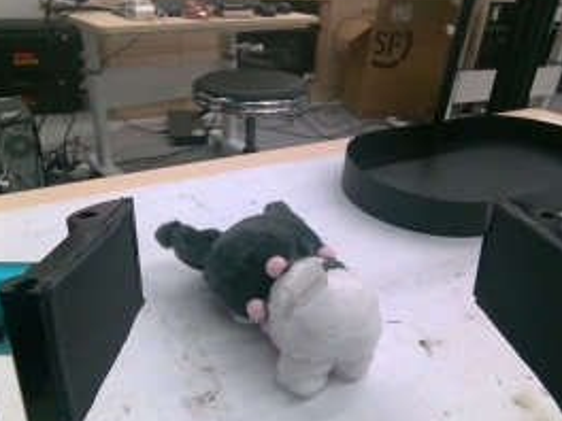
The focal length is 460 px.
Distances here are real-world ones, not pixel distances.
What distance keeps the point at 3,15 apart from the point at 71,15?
5.048 ft

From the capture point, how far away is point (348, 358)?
0.207 m

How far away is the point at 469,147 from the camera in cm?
52.1

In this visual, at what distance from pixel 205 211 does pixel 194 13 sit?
124.0cm

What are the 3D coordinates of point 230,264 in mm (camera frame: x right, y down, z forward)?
(-25, 27, 230)

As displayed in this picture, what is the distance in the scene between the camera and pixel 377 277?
0.300 m

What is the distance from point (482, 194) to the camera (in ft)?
1.369

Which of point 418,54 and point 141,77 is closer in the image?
point 141,77

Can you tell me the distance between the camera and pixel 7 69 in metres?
2.321

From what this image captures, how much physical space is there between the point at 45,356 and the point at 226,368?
16.7 centimetres

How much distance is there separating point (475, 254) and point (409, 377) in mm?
137

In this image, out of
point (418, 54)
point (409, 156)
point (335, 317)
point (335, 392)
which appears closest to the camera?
point (335, 317)

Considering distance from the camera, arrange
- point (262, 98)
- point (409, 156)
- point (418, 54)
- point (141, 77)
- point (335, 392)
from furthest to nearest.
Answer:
point (418, 54) > point (141, 77) > point (262, 98) > point (409, 156) > point (335, 392)

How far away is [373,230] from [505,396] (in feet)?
0.510

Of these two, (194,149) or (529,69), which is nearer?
(529,69)

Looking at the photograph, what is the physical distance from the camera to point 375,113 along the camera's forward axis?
2.822 meters

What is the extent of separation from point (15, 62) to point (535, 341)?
2745mm

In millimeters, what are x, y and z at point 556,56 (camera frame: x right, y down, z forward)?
(1558, -872, 2659)

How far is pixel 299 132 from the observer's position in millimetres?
2476

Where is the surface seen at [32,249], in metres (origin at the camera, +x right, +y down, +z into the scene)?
(-0.166, 0.026, 0.304)

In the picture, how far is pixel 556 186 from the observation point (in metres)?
0.371

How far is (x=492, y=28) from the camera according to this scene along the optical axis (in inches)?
100.04

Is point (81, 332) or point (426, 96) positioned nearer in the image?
point (81, 332)
